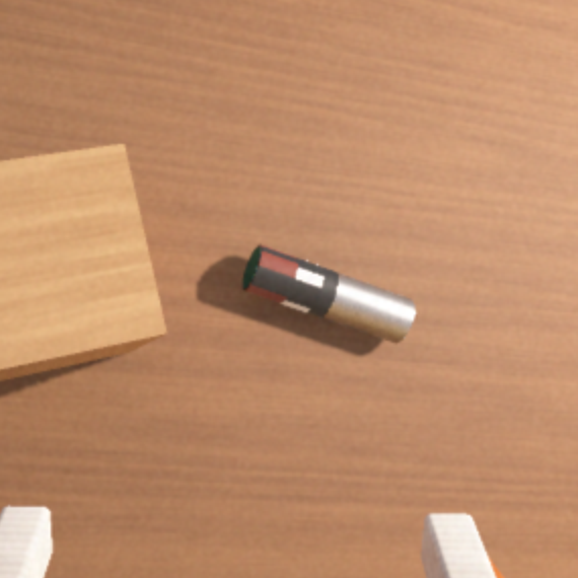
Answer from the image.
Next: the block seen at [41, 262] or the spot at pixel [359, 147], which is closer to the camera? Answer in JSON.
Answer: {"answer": "block seen at [41, 262]"}
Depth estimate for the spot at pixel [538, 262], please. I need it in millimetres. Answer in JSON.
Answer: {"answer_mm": 301}
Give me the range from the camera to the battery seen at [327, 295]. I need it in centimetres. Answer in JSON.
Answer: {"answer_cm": 26}
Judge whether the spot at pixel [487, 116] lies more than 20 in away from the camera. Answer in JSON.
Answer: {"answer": false}
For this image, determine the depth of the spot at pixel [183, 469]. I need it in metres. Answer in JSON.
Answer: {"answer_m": 0.25}
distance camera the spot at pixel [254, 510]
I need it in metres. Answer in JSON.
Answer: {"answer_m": 0.26}
